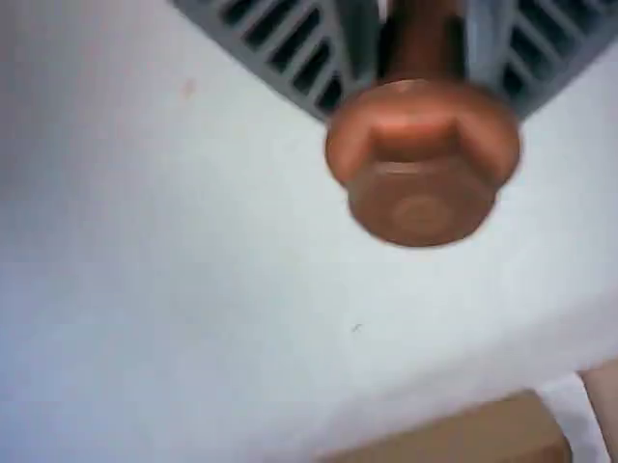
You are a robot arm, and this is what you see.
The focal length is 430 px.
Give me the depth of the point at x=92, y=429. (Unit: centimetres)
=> 34.3cm
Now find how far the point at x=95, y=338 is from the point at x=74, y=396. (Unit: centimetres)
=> 4.7cm
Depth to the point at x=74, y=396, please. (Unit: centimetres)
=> 35.3cm
